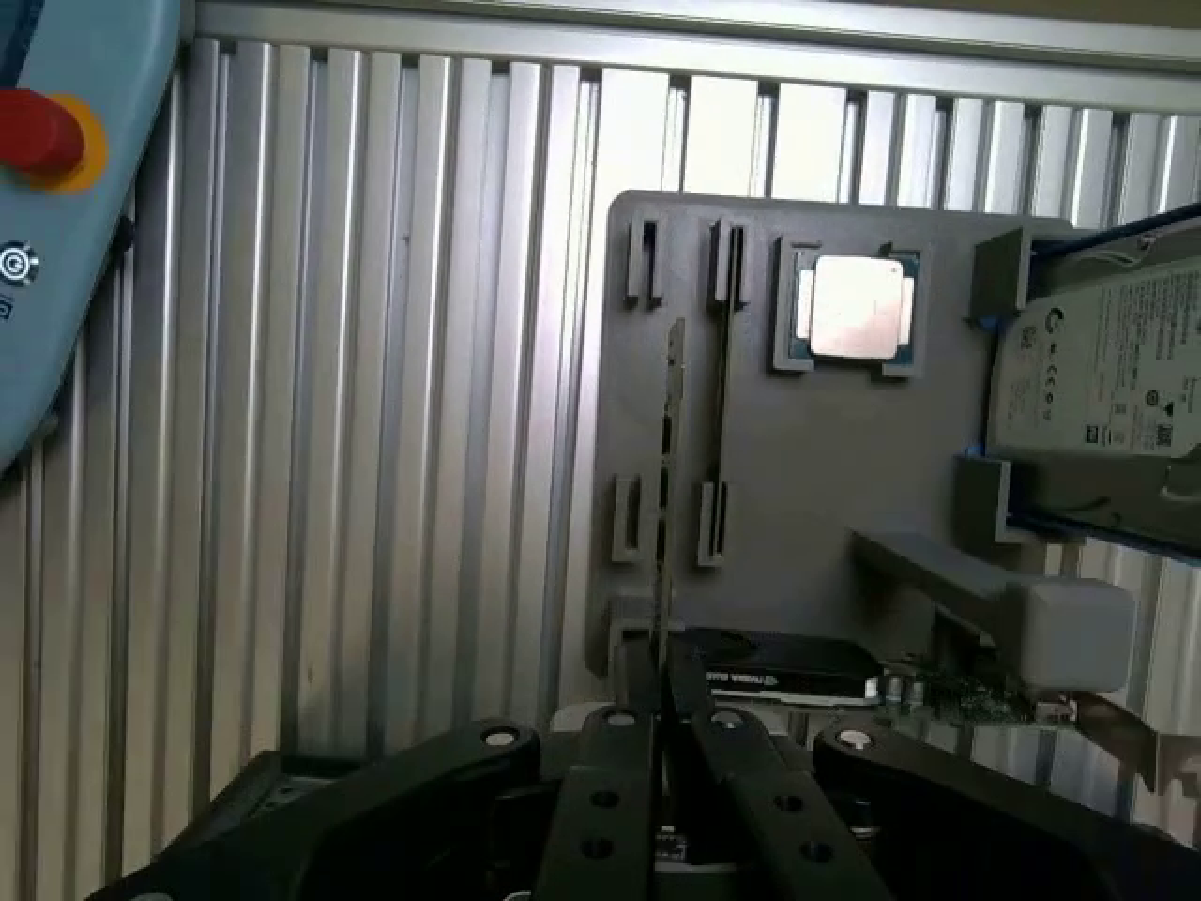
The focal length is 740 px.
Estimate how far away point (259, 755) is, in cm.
33.1
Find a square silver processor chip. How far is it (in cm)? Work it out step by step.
Pixel: (856, 308)
Opposite edges: (852, 256), (852, 357)
Size in the image = 357 - 256 = 101 px
Actual size ≈ 4.3 cm
Depth = focal length · actual size / size in the image = 740 · 4.3 / 101 = 31.5 cm
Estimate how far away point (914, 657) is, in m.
0.328
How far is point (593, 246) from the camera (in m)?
0.330
